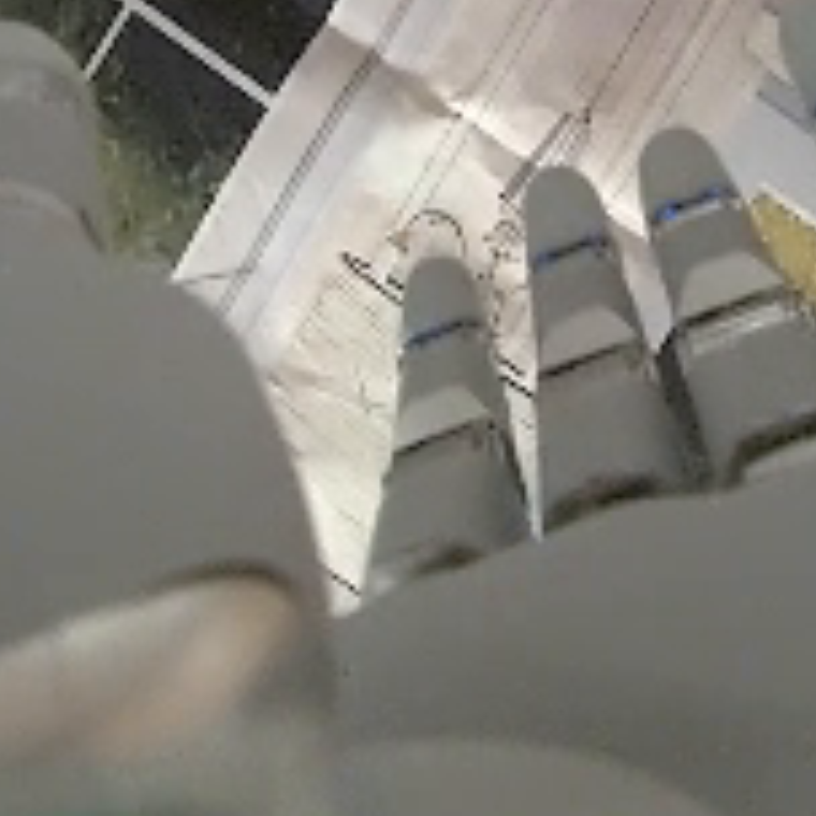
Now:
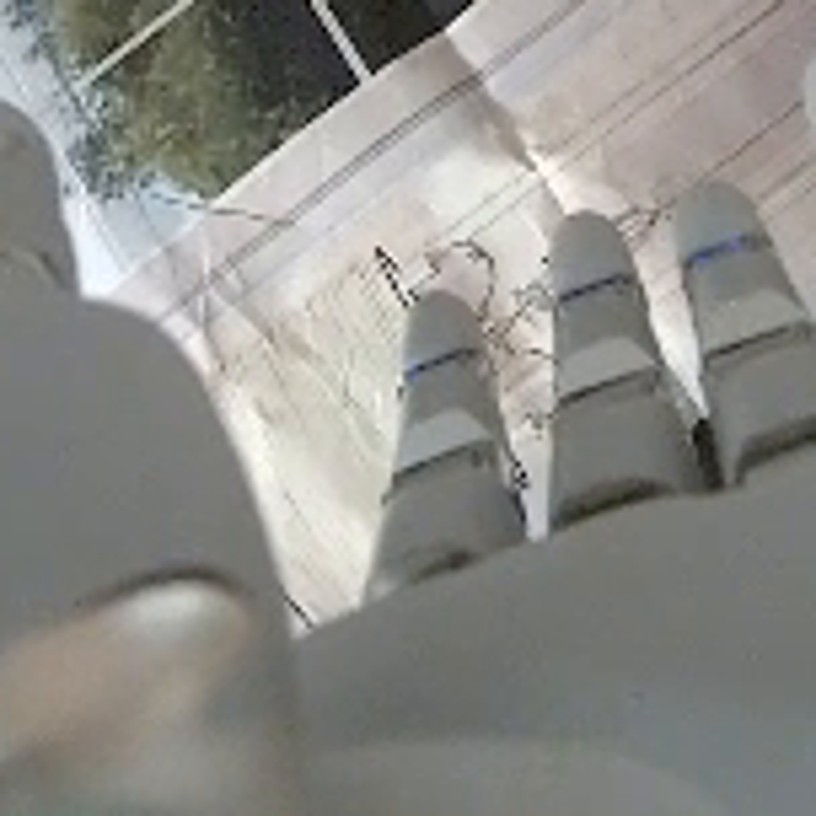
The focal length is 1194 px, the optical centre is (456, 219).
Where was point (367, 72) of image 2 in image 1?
[269, 94]
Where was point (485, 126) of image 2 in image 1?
[399, 96]
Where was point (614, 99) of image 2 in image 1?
[510, 19]
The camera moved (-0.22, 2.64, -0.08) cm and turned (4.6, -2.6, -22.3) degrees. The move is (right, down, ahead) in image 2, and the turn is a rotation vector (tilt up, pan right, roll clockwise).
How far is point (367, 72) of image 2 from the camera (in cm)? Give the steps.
Match in image 1: (269, 94)
Lens distortion: small, but non-square pixels can throw off triangulation
Depth by eye ≈ 50.5 cm
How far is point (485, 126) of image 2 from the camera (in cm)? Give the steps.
Match in image 1: (399, 96)
Lens distortion: small, but non-square pixels can throw off triangulation
Depth by eye ≈ 49.7 cm
